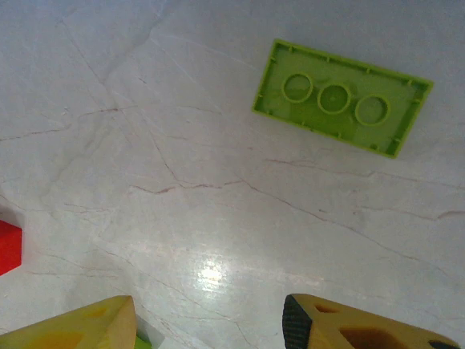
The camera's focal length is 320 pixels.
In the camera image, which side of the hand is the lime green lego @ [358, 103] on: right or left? right
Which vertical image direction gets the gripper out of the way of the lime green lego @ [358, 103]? down
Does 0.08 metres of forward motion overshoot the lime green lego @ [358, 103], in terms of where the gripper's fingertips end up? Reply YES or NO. YES
